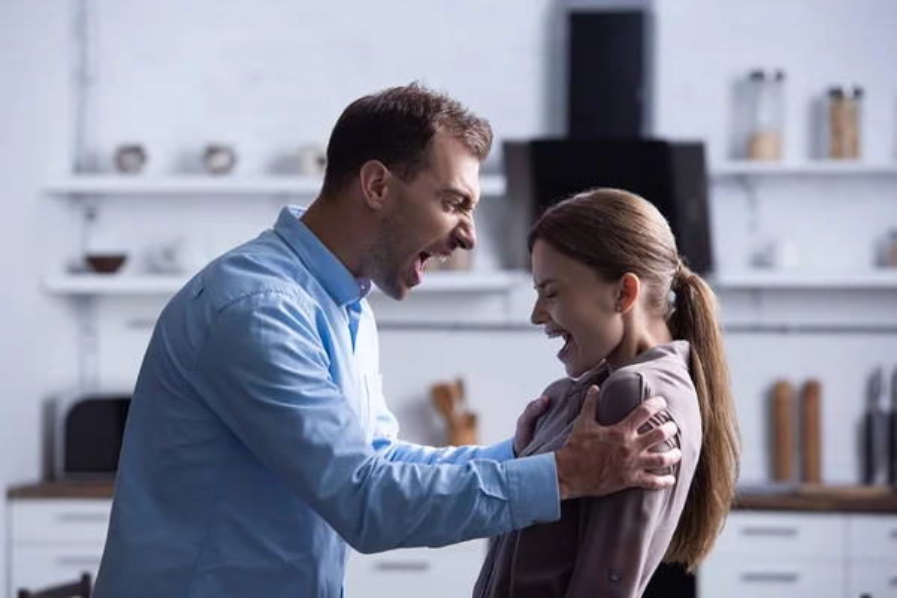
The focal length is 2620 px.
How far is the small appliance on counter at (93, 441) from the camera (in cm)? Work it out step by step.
Edges: (93, 395), (93, 477)
Actual size ≈ 29.1 cm
Size in pixels = 477 − 395 = 82 px
Distance from the camera = focal length × actual size / size in pixels = 2620 × 29.1 / 82 = 929.8 cm
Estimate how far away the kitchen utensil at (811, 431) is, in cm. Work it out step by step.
Edges: (811, 378), (811, 483)
Actual size ≈ 37.4 cm
Size in pixels = 483 − 378 = 105 px
Distance from the camera = focal length × actual size / size in pixels = 2620 × 37.4 / 105 = 933.2 cm
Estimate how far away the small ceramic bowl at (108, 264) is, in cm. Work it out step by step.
Edges: (84, 258), (127, 258)
Actual size ≈ 15.8 cm
Size in pixels = 127 − 84 = 43 px
Distance from the camera = focal length × actual size / size in pixels = 2620 × 15.8 / 43 = 962.7 cm
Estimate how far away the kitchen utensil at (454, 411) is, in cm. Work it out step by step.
Edges: (444, 381), (468, 444)
Actual size ≈ 24.7 cm
Size in pixels = √((468 − 444)² + (444 − 381)²) = 67 px
Distance from the camera = focal length × actual size / size in pixels = 2620 × 24.7 / 67 = 965.9 cm
